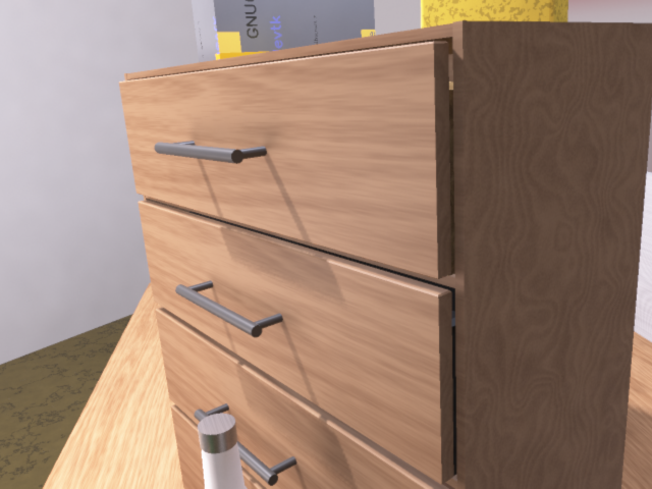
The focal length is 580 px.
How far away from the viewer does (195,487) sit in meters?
0.80

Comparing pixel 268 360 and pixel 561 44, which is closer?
pixel 561 44

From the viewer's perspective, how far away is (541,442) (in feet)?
1.42

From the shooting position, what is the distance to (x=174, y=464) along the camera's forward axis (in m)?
0.91

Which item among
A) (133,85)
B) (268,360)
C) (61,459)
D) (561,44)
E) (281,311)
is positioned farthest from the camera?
(61,459)

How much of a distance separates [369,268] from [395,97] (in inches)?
4.84

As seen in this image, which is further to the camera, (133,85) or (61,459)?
(61,459)

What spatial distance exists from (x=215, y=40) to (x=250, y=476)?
46.1cm

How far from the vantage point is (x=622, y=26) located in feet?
1.32

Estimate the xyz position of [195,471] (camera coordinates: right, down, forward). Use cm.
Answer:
(-17.6, 30.5, 78.1)

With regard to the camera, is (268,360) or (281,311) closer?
(281,311)

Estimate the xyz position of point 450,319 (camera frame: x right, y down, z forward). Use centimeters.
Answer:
(7.7, 4.6, 35.7)

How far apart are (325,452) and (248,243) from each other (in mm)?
193

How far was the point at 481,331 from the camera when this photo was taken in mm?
361

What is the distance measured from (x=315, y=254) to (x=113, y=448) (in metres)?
0.70

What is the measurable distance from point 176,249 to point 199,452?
280 millimetres

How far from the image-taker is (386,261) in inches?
14.79

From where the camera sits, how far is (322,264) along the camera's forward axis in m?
0.43

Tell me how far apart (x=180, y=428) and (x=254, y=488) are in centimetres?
19.7

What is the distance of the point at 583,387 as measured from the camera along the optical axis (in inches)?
18.14

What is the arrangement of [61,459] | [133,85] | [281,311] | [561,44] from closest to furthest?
[561,44], [281,311], [133,85], [61,459]

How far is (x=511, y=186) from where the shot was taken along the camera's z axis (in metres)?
0.35

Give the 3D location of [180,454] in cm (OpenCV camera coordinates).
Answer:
(-20.4, 29.5, 81.5)
